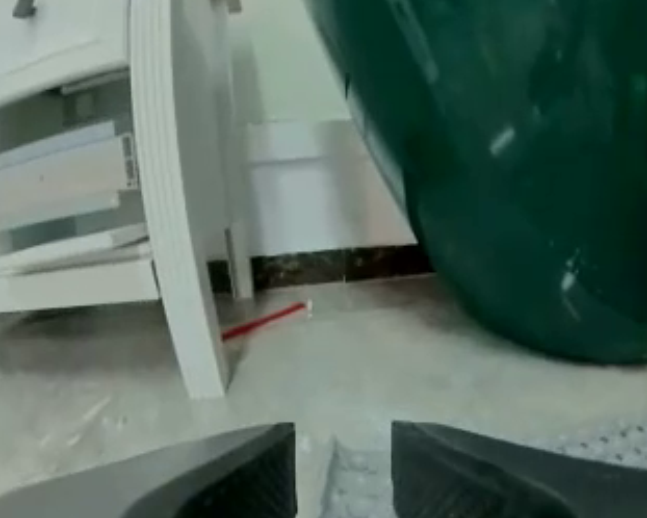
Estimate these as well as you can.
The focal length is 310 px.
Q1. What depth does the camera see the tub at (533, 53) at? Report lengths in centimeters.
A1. 21.1 cm

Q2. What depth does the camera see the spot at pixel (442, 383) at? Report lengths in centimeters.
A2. 37.3 cm

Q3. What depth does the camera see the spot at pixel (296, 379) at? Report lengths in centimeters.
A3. 42.2 cm

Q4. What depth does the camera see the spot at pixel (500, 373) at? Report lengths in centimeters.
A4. 37.2 cm

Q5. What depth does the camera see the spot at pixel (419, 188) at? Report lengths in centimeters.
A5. 40.5 cm

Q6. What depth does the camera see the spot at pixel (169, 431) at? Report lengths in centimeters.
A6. 32.2 cm

